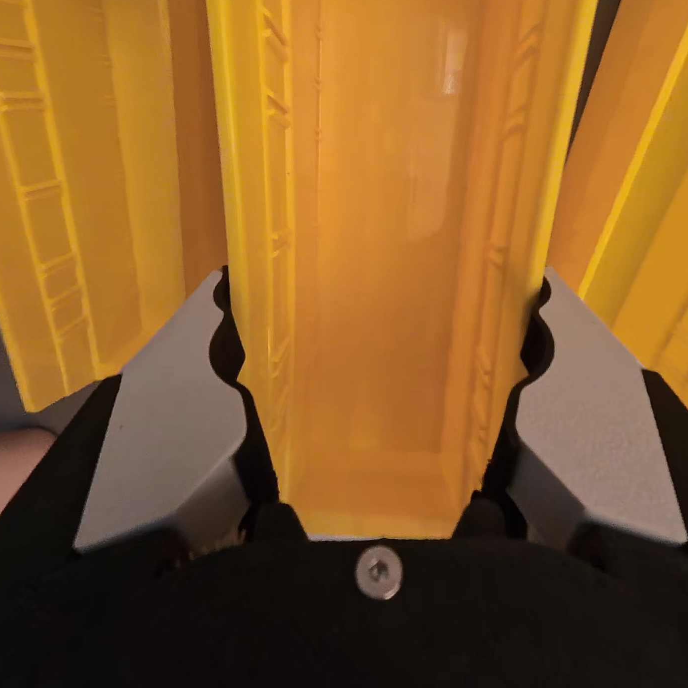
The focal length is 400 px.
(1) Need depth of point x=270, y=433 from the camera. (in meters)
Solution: 0.168 meters
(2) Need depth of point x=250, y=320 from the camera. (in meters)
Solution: 0.134 meters
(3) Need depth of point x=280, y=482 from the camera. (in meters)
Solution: 0.190 meters
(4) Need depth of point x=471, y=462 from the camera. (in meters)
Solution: 0.180 meters
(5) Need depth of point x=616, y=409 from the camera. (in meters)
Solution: 0.074 meters
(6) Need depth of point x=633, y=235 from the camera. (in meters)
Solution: 0.258 meters
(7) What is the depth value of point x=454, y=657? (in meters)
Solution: 0.047 meters
